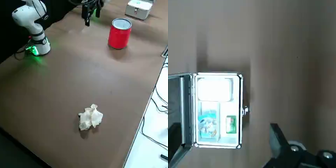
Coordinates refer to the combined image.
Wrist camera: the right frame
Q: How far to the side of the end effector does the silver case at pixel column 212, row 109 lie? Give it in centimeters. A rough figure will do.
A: 7 cm to the left
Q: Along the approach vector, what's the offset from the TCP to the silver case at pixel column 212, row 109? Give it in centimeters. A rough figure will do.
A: around 36 cm
